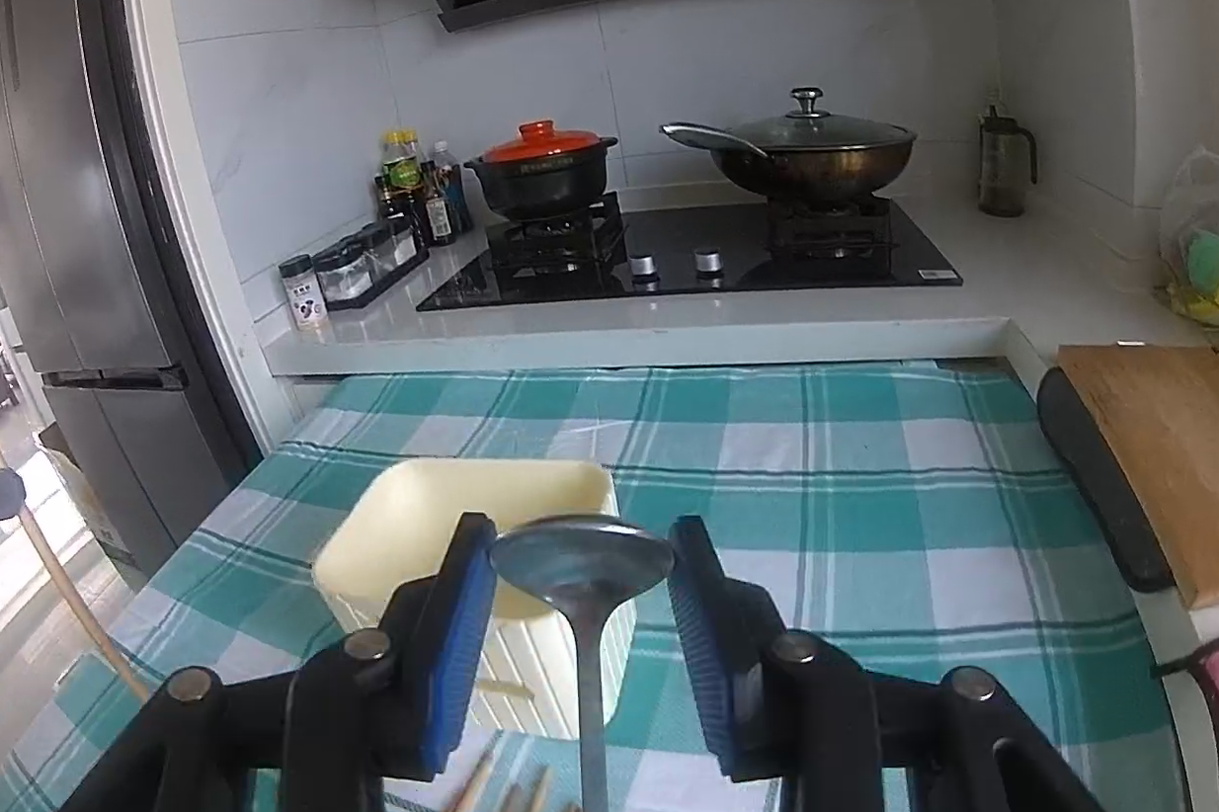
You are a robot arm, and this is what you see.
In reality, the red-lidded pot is 20cm wide.
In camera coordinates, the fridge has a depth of 102cm.
